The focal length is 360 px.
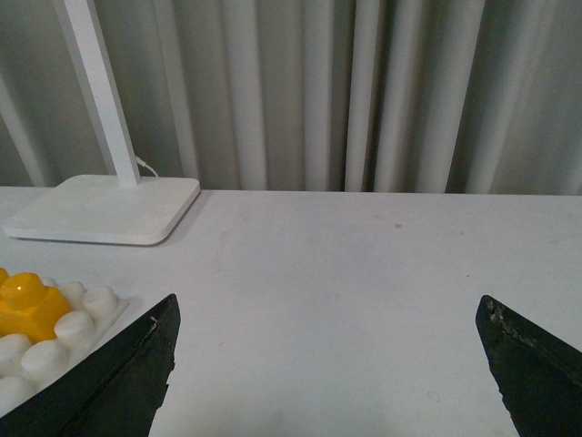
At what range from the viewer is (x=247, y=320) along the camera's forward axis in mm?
322

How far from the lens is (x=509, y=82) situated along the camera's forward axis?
1.494 feet

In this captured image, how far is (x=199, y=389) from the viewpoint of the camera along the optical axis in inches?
10.38

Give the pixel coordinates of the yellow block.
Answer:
[27,303]

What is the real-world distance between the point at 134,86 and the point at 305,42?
26.5cm

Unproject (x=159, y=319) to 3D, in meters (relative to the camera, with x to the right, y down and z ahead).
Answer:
(-0.032, 0.023, 0.086)

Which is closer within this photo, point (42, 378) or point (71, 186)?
point (42, 378)

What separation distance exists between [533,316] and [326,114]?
34.7 cm

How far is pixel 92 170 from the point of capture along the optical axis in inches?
23.98

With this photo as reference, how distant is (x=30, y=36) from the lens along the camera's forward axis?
1.664ft

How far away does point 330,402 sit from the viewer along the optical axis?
25.4 cm

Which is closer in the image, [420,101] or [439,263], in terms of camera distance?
[439,263]

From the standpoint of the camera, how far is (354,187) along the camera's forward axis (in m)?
0.563

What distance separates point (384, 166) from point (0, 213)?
1.803ft

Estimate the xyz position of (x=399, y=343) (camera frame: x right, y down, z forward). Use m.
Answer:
(0.090, 0.100, 0.299)

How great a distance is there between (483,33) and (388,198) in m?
0.239

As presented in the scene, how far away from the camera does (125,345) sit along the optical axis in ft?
0.251

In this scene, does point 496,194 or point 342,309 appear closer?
point 342,309
